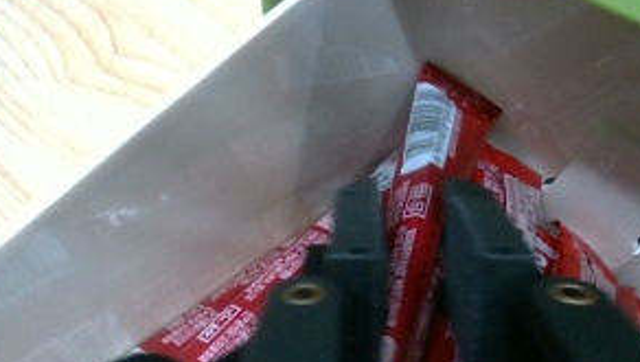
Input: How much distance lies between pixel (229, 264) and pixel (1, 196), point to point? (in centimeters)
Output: 15.7 cm
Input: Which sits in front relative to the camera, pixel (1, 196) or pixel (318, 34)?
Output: pixel (318, 34)
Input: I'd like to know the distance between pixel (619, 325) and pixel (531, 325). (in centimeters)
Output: 1.1 cm
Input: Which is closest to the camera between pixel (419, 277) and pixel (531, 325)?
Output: pixel (531, 325)
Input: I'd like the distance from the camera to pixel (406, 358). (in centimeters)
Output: 8.1 cm
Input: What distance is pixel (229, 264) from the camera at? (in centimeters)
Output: 10.5 cm
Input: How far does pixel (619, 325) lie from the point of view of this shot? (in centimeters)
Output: 5.8 cm
